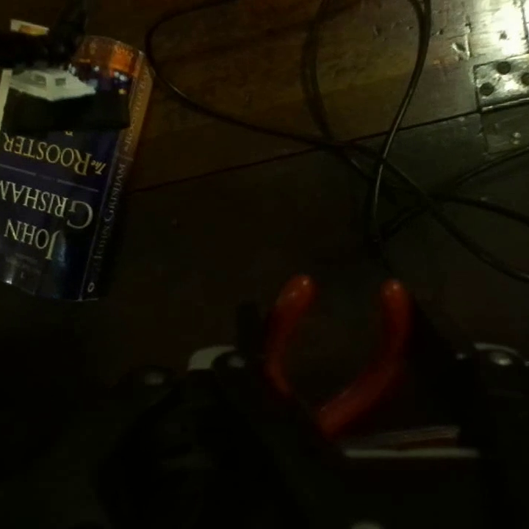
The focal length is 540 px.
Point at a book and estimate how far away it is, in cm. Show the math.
Pixel: (54, 173)
Edges: (27, 292), (87, 36)
Apparent span = sqrt((87 - 27)**2 + (292 - 36)**2) = 263 px
Real span ~ 18.9 cm
Distance from the camera = focal length * real span / apparent span = 540 * 18.9 / 263 = 38.8 cm
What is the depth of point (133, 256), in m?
0.430
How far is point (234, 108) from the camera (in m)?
0.407
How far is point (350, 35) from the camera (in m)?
0.390
